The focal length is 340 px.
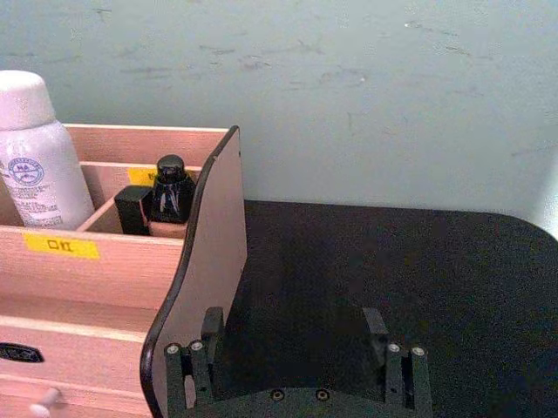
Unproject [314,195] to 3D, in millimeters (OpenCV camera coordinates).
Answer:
(49, -18, 448)

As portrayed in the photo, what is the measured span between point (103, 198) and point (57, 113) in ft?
0.799

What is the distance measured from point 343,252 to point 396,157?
0.448 ft

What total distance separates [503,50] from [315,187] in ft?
0.794

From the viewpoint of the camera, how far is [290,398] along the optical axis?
101mm

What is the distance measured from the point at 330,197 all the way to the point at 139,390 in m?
0.320

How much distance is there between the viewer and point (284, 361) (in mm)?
254

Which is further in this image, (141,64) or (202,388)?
(141,64)

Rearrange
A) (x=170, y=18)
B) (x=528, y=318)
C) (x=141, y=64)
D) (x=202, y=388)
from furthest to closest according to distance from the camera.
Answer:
1. (x=141, y=64)
2. (x=170, y=18)
3. (x=528, y=318)
4. (x=202, y=388)

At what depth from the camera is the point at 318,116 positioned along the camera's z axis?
0.392 m

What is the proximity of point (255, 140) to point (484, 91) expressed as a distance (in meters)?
0.254

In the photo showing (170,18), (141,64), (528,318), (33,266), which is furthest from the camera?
(141,64)

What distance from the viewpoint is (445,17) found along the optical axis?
1.075 ft

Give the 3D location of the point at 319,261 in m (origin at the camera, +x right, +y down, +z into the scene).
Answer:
(0.043, 0.053, 0.349)

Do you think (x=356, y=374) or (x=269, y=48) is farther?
(x=269, y=48)

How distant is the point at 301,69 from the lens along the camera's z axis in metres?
0.368

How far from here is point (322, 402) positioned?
0.326 feet

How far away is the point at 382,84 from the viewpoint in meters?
0.367

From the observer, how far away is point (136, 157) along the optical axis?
12.02 inches

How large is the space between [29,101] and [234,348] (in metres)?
0.214

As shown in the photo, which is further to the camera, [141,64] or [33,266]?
[141,64]

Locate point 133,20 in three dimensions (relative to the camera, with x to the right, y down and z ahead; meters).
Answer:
(-0.152, -0.202, 0.363)

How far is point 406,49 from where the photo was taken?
0.346 metres
